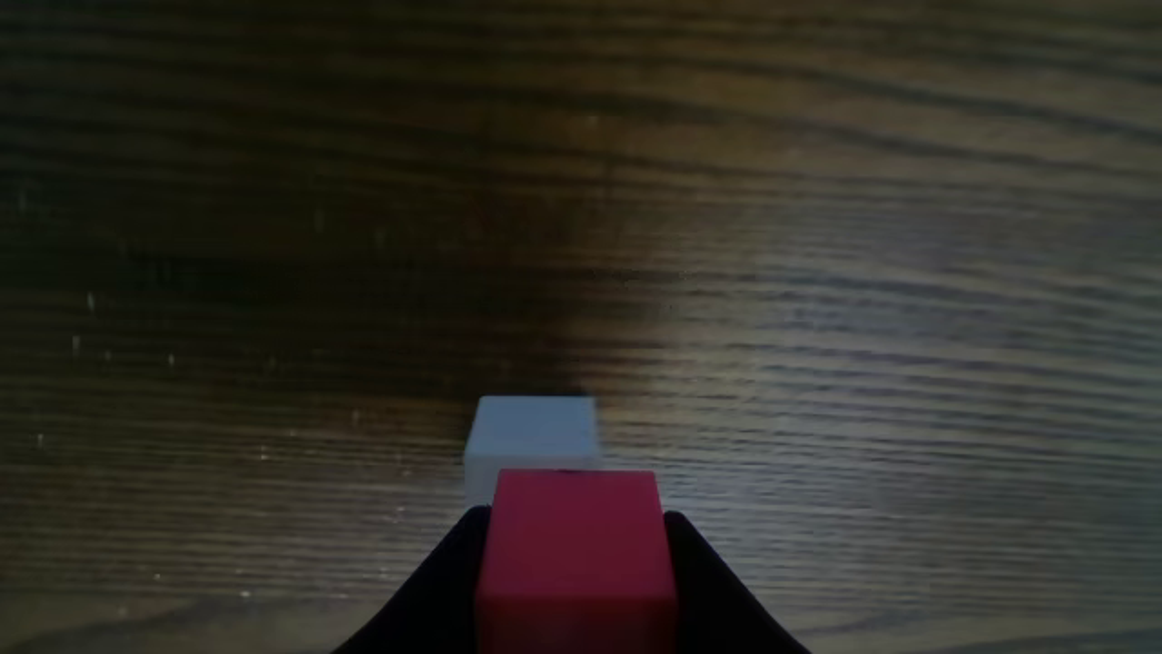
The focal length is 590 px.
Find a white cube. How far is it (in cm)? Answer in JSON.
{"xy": [532, 433], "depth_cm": 11.7}
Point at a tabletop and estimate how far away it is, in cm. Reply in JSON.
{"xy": [910, 273], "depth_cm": 12.8}
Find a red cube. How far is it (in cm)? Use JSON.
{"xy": [576, 533], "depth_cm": 8.3}
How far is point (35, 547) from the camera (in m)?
0.144
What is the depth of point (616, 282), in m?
0.127
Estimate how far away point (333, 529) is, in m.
0.144
